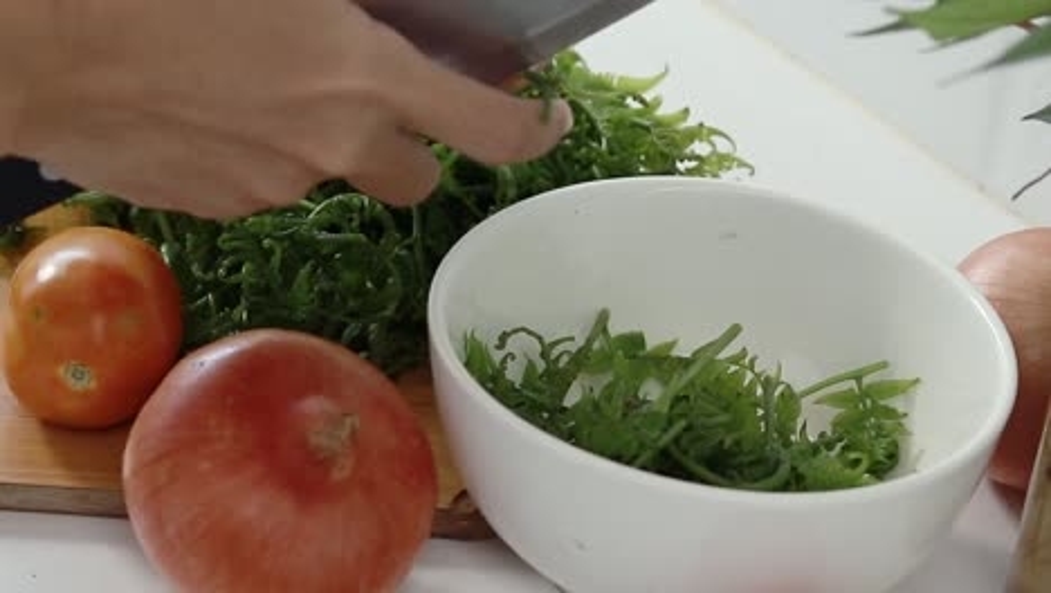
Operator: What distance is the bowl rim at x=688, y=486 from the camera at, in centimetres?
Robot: It's about 53.0 cm away.
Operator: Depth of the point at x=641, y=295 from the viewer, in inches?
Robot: It's 25.6 in away.
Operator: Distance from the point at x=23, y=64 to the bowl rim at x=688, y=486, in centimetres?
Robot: I'd say 18.9 cm.
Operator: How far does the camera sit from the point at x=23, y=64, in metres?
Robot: I'd say 0.537 m.
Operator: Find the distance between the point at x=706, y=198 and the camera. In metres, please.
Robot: Close to 0.640 m.
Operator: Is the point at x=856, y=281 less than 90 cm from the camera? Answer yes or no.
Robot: yes
